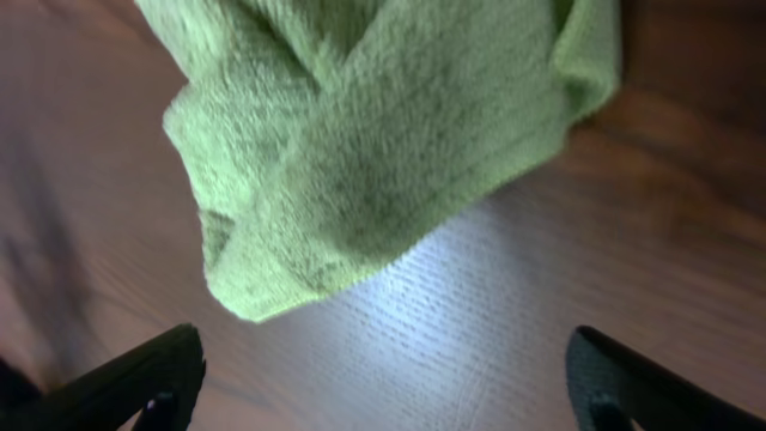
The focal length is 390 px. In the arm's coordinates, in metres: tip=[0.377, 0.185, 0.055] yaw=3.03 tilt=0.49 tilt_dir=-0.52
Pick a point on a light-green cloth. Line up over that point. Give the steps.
Light-green cloth: at (363, 109)
Where the gripper would land: (454, 266)
Gap right in the picture ≈ -0.010 m
Gap up in the picture ≈ 0.058 m
Picture right, in the arm's axes = (cos(yaw), sin(yaw)) = (cos(3.03), sin(3.03)) = (-0.994, 0.111)
Picture up, in the arm's axes = (-sin(yaw), cos(yaw)) = (-0.111, -0.994)
Move = gap right × picture right + gap up × picture up = -0.010 × (-0.994, 0.111) + 0.058 × (-0.111, -0.994) = (0.004, -0.059) m
Goal = tip + move = (0.377, 0.185) + (0.004, -0.059) = (0.381, 0.126) m
Length of the move = √(0.004² + (-0.059)²) = 0.059 m
Lined up already (within 0.02 m)? 0.059 ≥ 0.02, so no
